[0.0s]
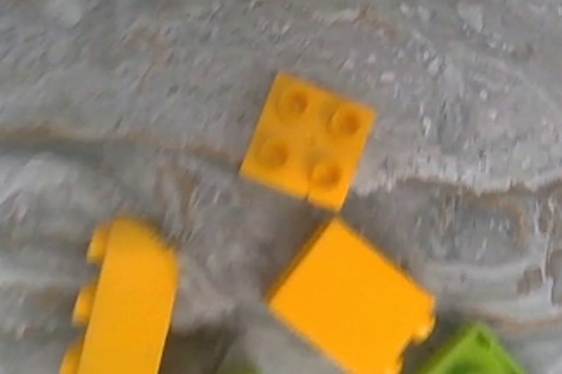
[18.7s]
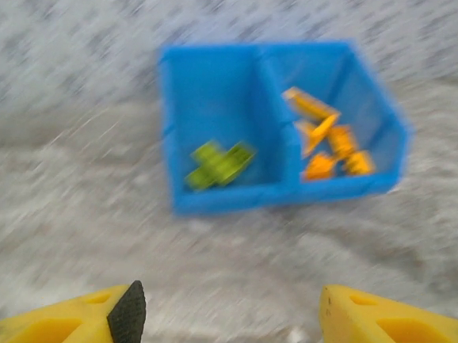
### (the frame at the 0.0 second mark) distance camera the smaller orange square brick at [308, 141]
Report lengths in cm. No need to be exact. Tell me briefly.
Looks like 20 centimeters.

